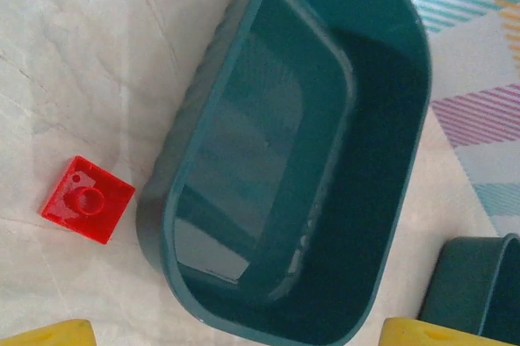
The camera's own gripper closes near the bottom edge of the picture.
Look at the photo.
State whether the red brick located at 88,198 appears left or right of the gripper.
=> Left
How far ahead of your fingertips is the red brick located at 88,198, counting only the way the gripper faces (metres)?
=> 0.083m
